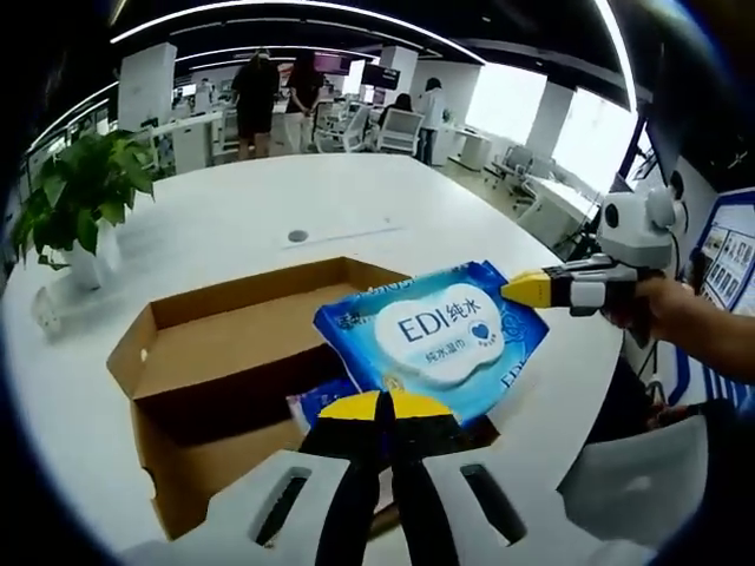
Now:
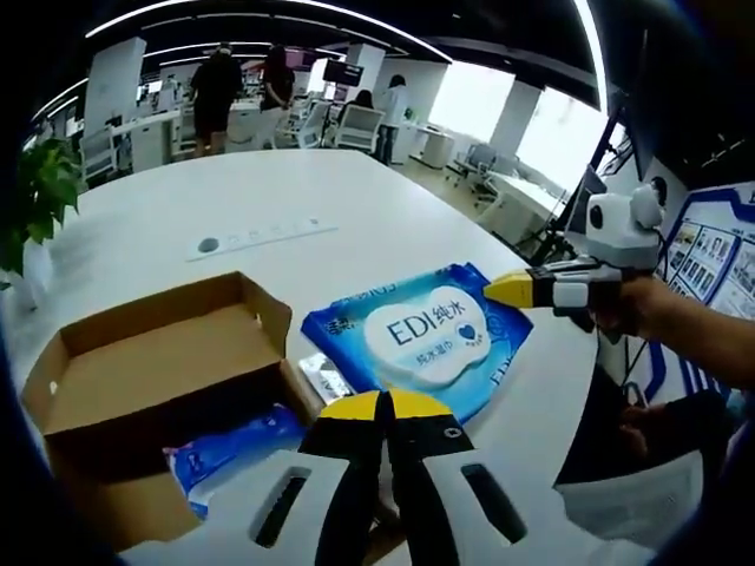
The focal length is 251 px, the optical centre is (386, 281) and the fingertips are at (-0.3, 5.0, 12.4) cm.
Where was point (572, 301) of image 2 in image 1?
[590, 301]
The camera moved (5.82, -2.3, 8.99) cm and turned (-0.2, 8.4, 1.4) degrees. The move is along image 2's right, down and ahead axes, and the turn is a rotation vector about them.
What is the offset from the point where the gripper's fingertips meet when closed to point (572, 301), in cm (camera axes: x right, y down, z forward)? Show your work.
In image 1: (590, 301)
Lens distortion: too large to triangulate
Depth by eye ≈ 16.6 cm
Right of the camera ≈ 15.6 cm
Down from the camera ≈ 1.7 cm
From the fingertips = (right, down, depth) - fingertips = (15.6, 1.7, 16.6) - (-0.3, 5.0, 12.4) = (15.9, -3.3, 4.2) cm
Would the fingertips close on that exact spot? no
